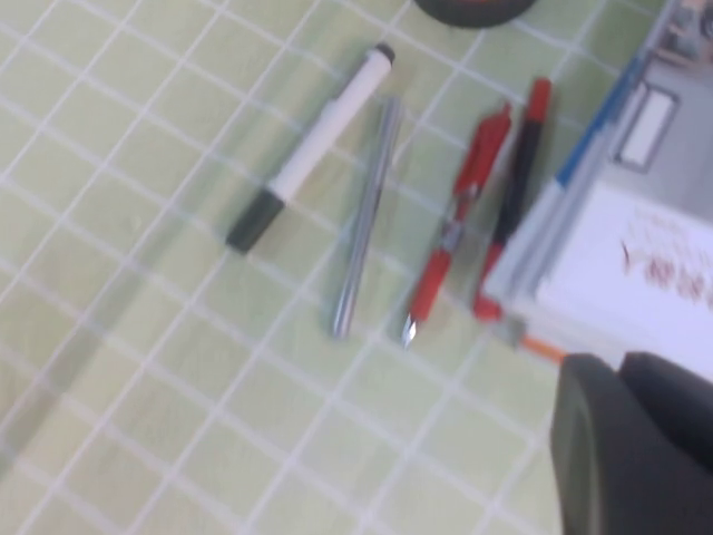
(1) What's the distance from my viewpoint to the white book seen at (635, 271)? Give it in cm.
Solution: About 29.3cm
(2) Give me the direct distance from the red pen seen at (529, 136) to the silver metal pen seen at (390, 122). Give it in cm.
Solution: About 7.9cm
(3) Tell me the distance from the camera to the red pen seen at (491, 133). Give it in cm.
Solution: About 37.5cm
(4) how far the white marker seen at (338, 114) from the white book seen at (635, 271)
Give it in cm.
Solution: About 18.3cm
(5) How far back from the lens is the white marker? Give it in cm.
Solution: About 38.4cm
